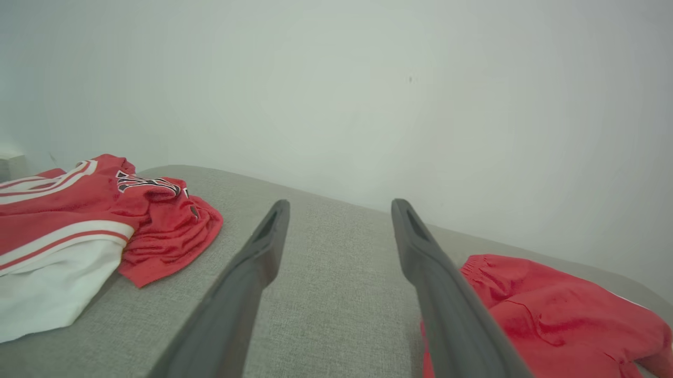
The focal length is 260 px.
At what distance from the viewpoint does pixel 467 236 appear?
494mm

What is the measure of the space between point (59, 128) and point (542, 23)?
1212mm

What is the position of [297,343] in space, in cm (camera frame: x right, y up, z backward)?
(-3.4, -12.4, -21.7)

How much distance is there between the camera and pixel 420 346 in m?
0.23

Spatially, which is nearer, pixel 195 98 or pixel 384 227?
pixel 384 227

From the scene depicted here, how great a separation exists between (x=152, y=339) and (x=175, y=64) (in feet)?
2.03

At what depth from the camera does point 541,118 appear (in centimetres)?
55.8

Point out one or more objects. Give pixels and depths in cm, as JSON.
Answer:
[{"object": "jersey", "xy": [79, 225], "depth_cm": 21.6}, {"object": "garment", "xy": [552, 315], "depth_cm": 25.6}]

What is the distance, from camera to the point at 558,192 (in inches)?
24.24

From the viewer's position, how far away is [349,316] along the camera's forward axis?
250 mm

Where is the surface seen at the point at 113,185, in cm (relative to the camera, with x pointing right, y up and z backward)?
(-25.3, 1.7, -27.8)

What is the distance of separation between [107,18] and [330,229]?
71.8cm

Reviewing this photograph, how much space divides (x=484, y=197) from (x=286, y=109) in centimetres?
53.6

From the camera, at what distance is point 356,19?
518mm

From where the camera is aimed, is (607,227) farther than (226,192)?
Yes

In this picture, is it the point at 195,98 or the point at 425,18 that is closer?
the point at 425,18

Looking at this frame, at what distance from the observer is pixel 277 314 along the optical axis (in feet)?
0.77

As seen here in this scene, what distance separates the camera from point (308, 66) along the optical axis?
0.56m
